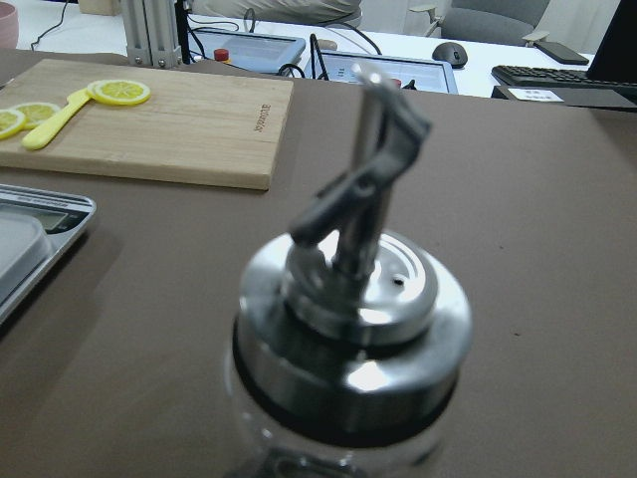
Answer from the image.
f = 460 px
Find the distance between the surface at (126, 187) and the camera. 41.3 cm
What's the depth of the surface at (510, 240) in this frame? 39.4 cm
Can you tell how far the surface at (470, 400) is from the camera? 27.0 cm
Estimate the camera's range to the surface at (611, 305). 34.1 cm
distance from camera to the surface at (256, 82)? 58.6 cm
How far from the camera would you say the surface at (479, 131) is? 56.0 cm
What is the depth value of the surface at (227, 82)? 57.9 cm
